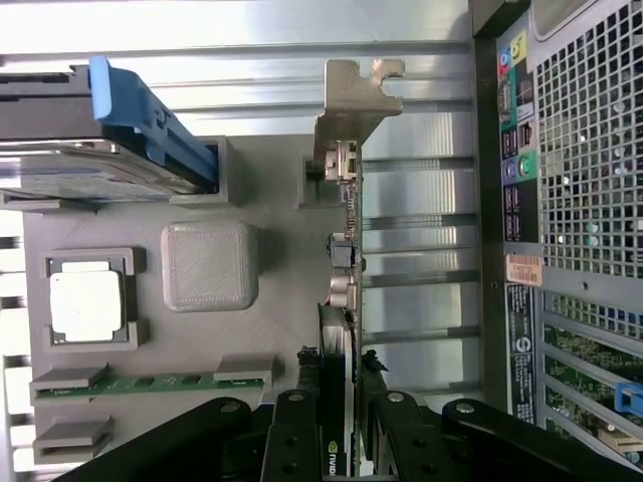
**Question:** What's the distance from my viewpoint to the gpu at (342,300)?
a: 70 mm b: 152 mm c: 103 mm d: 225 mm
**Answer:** b

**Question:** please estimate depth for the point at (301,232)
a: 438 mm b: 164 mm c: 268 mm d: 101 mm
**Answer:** c

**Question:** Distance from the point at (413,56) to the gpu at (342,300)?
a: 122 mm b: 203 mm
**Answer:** b

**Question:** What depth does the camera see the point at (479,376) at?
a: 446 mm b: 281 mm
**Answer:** b

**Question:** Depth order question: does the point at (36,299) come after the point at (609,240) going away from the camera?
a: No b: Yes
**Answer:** b

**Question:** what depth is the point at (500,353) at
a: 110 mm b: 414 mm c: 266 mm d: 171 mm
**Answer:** c

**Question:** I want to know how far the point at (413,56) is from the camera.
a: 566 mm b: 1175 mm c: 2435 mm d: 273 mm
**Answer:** d

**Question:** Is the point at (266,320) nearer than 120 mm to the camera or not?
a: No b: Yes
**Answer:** a

